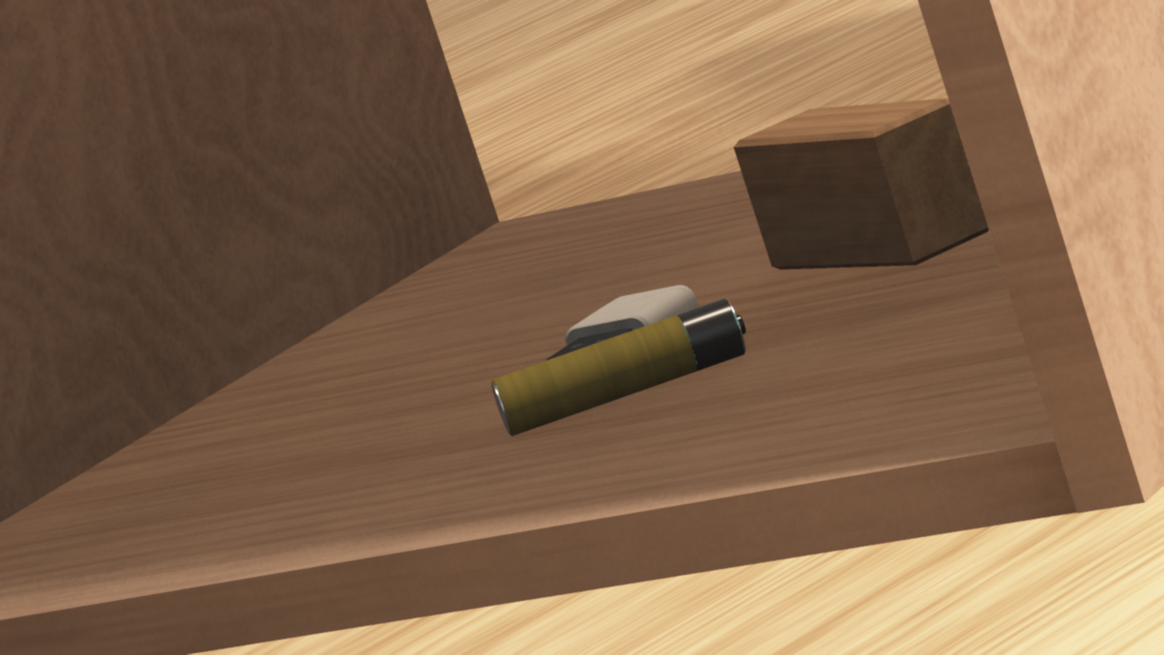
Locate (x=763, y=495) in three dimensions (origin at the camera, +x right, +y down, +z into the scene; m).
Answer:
(0.028, 0.026, 0.776)

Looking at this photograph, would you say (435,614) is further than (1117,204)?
Yes

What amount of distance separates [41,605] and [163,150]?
0.166 meters

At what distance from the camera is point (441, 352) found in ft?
3.193

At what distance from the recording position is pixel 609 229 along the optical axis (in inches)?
41.19

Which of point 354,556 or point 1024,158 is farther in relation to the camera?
point 354,556

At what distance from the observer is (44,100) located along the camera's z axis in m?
0.979

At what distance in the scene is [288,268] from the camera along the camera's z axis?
103.5 centimetres

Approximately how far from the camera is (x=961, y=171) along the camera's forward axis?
91.2 centimetres

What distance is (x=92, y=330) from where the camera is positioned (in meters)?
0.980

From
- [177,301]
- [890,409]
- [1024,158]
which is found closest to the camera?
[1024,158]

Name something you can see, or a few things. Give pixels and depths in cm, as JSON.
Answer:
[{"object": "battery", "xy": [619, 366], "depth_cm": 87.1}]

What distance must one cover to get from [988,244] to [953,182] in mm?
14

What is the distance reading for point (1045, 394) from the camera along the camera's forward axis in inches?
29.32

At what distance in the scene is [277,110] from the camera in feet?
3.414

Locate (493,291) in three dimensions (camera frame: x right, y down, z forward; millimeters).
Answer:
(-18, -7, 1019)

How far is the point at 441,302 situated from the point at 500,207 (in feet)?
0.553

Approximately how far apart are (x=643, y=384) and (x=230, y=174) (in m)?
0.176
